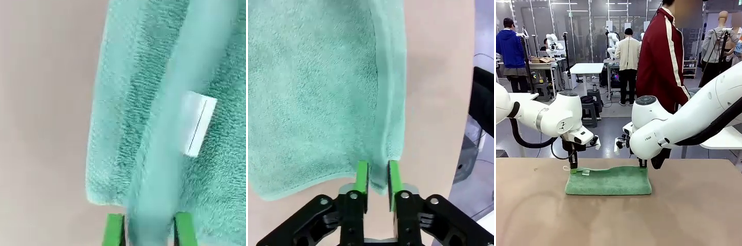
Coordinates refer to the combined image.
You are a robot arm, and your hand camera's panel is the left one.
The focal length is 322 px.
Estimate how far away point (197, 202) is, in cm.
16.9
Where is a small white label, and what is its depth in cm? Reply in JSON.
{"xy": [197, 124], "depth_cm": 15.3}
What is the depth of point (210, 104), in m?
0.150
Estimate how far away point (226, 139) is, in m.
0.159
